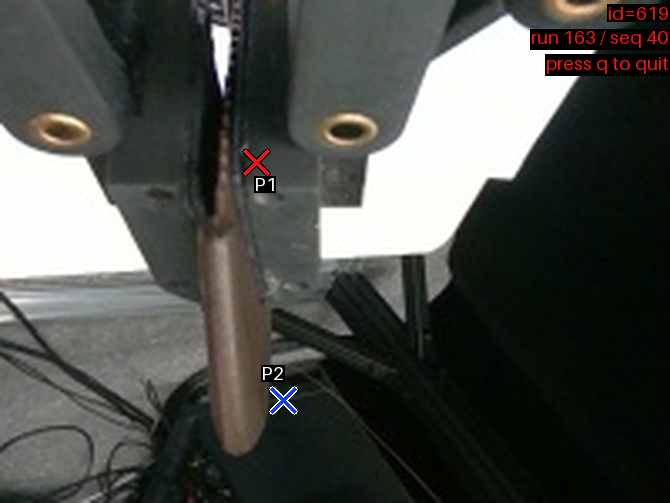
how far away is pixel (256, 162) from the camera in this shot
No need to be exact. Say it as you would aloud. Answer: Three inches.
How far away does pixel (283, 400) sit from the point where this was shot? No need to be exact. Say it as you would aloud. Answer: Sixty-six inches.
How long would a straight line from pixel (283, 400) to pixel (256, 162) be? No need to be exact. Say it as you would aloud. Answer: Sixty-four inches.
